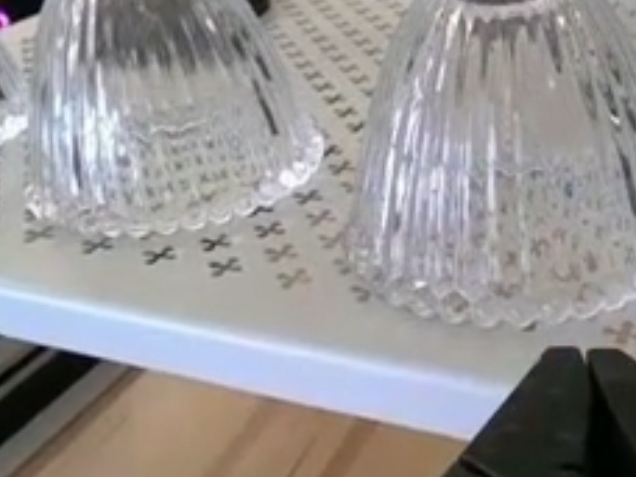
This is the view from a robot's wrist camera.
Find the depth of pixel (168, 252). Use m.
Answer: 0.204 metres
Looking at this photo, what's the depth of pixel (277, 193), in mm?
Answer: 218 millimetres
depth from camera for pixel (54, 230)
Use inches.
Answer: 8.7 inches
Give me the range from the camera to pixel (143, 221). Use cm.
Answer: 21.2 centimetres
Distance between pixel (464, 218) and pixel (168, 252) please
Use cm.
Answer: 7.0 centimetres
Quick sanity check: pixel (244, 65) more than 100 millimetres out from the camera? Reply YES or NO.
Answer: YES
